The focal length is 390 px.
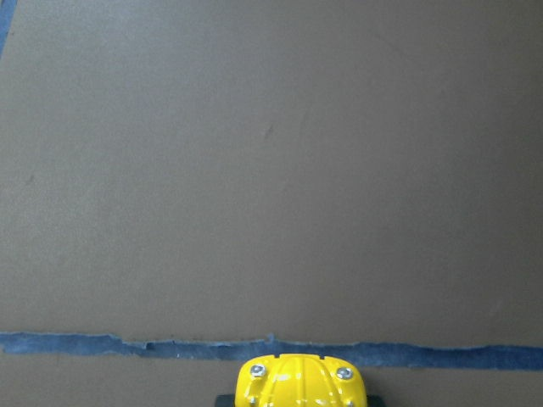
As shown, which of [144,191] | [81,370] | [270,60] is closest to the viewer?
[81,370]

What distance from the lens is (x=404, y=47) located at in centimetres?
21.7

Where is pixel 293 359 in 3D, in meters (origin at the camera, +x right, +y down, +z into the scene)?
(0.008, 0.056, 0.144)

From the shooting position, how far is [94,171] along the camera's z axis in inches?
8.09

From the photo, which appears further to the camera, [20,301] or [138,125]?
[138,125]

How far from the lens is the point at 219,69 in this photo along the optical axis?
0.724ft

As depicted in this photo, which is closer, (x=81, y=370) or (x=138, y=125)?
(x=81, y=370)

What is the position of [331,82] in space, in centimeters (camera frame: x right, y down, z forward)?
(3.2, -6.6, 21.3)

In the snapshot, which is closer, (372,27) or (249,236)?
(249,236)

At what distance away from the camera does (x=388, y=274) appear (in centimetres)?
17.8

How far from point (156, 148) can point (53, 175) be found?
5.6cm

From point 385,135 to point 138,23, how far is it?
0.160 m

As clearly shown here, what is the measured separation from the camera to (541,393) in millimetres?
158

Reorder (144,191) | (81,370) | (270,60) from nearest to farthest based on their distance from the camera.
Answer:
(81,370) → (144,191) → (270,60)

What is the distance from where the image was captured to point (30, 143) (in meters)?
0.214

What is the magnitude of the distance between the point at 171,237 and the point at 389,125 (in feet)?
0.402

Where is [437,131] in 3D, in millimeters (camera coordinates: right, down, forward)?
(84, -37, 199)

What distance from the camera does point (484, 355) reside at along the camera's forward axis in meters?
0.164

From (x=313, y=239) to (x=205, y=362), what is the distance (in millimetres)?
72

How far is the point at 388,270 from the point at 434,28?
0.460 ft

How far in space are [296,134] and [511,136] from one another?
10.6 centimetres

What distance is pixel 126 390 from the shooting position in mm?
169

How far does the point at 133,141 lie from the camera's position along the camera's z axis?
210 millimetres
